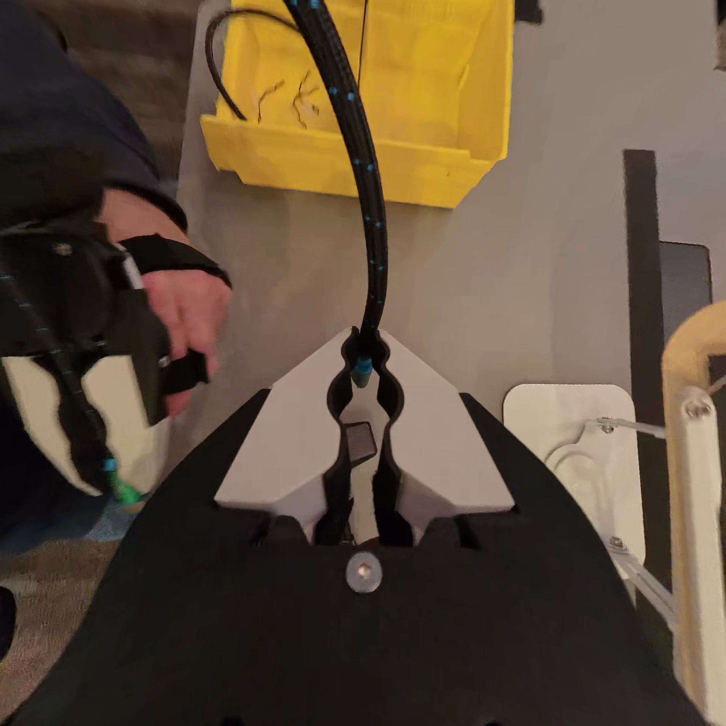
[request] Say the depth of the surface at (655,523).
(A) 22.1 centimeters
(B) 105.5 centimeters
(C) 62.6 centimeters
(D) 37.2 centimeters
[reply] D
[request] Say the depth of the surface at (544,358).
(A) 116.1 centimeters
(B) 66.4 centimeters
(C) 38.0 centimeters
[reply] C
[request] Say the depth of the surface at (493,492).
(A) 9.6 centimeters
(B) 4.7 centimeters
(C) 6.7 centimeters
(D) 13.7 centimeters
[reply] C
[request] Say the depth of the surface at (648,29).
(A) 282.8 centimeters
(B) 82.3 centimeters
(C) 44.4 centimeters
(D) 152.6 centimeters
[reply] C
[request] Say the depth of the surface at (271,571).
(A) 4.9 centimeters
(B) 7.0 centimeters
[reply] A
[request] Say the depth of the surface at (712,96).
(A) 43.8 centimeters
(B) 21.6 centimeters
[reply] A
